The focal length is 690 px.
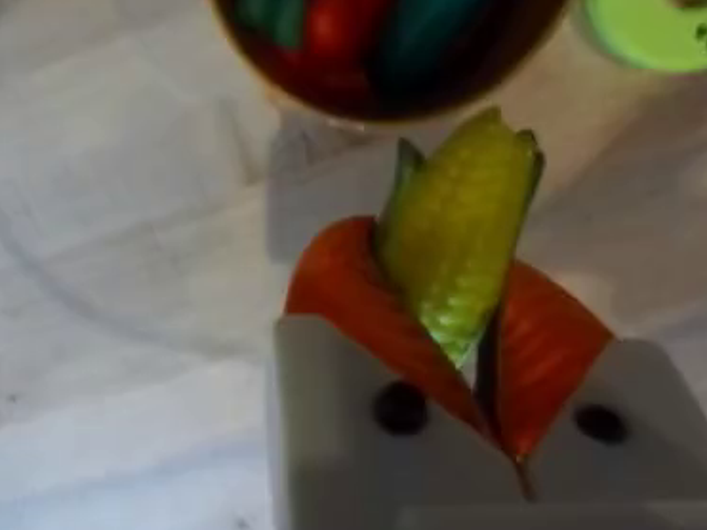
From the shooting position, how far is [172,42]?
1.161ft

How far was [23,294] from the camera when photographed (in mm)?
367

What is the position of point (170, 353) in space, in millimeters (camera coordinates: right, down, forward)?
(-103, 50, 380)

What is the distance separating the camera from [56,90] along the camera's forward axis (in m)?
0.352

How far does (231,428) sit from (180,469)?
40mm

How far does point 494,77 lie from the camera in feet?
0.991

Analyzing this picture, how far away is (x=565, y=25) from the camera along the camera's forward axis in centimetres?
37.2

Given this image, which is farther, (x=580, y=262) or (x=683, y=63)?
(x=580, y=262)

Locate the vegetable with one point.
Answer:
(460, 229)

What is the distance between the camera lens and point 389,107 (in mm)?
317

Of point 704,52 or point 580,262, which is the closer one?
point 704,52

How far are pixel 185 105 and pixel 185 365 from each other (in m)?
0.143

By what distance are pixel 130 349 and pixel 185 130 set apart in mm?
126

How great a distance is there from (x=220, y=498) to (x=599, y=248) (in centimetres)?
25.2

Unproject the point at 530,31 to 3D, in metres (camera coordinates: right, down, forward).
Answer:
(0.071, -0.096, 0.299)

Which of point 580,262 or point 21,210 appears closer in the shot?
point 21,210

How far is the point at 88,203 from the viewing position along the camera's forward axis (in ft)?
1.191

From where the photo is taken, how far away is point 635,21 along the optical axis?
35.5cm
